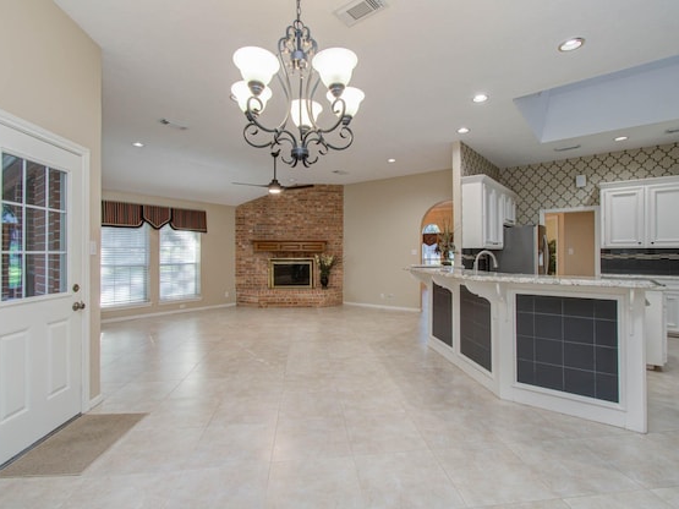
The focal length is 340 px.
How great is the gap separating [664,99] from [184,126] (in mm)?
5893

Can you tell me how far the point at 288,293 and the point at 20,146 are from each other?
614 centimetres

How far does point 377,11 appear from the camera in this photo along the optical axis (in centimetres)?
231

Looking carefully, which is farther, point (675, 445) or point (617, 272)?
point (617, 272)

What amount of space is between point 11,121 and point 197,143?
307 centimetres

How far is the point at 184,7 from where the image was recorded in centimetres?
230

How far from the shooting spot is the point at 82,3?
2304 mm

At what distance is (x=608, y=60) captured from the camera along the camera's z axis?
2.87m

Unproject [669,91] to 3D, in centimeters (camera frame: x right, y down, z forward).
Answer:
(398, -196, 404)

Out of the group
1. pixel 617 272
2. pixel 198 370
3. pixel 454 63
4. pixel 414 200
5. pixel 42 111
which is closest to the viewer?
pixel 42 111

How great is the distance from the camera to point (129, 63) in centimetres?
296

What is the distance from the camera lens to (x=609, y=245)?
5.20 metres

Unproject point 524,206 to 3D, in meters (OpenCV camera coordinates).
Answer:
(3.34, -0.87, 6.10)

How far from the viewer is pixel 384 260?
7586 mm

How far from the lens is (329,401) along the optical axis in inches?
112

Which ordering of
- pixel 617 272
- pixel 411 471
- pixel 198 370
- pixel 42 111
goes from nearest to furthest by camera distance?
pixel 411 471
pixel 42 111
pixel 198 370
pixel 617 272

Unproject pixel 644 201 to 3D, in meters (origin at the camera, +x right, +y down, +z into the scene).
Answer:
(4.49, -0.78, 4.95)

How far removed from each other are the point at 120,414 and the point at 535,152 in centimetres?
616

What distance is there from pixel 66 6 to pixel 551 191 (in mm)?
6547

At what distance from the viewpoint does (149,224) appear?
6877 mm

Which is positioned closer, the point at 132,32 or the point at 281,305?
the point at 132,32

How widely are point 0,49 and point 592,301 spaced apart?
4038mm

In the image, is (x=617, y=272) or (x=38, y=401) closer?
(x=38, y=401)
